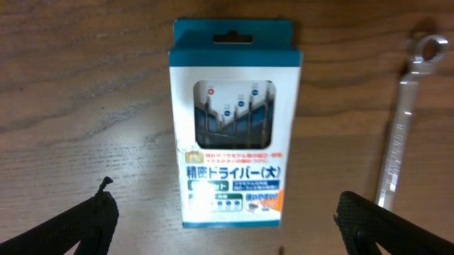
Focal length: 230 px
[request] Determine if the end effector, advanced 170 millimetres along its pointing direction, would still be short of the slim wrench at (x=404, y=121). (yes/no)
[reply] no
[request] How far does the arm still need to advance before the fingertips are even with the blue-and-white box at (x=234, y=121)? Give it in mm.
[reply] 64 millimetres
[request] Distance and direction, both horizontal and vertical, from the gripper's aim to the slim wrench at (x=404, y=121)? Give it in mm.
[reply] right: 135 millimetres, up: 3 millimetres
[request] What vertical offset, in the gripper frame, lies between the blue-and-white box at (x=234, y=121) and the gripper's approach axis? Give it in mm.
[reply] up: 13 millimetres
